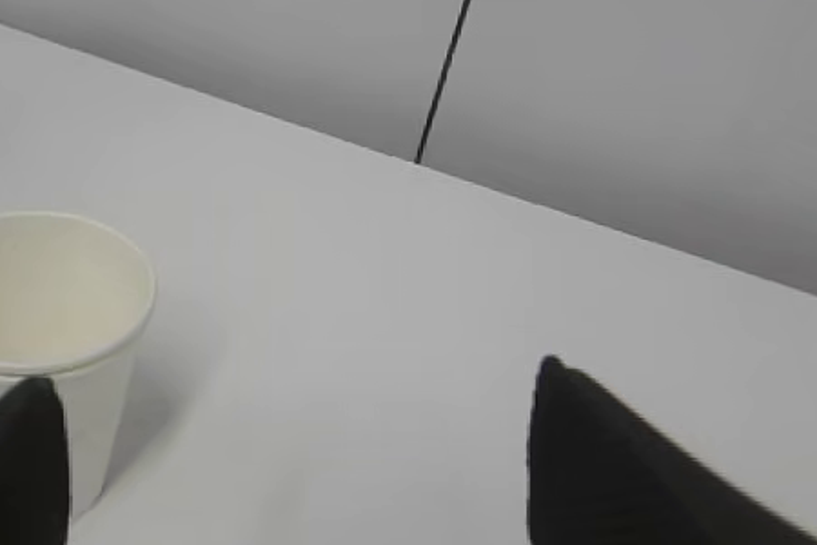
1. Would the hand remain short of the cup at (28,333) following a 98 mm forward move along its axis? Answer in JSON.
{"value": true}
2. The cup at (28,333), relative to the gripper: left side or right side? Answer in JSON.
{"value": "left"}
